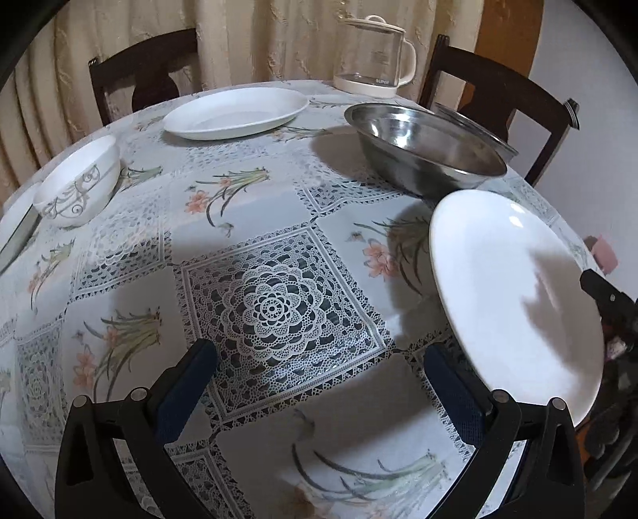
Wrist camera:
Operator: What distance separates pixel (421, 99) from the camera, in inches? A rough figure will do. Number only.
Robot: 20
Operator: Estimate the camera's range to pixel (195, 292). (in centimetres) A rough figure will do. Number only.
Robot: 13
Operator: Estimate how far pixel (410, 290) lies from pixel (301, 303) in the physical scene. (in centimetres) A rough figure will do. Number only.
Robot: 7
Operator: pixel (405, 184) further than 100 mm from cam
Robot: yes
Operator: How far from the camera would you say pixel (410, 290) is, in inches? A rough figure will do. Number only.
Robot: 6
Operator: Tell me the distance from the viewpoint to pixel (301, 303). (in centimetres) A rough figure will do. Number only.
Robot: 13
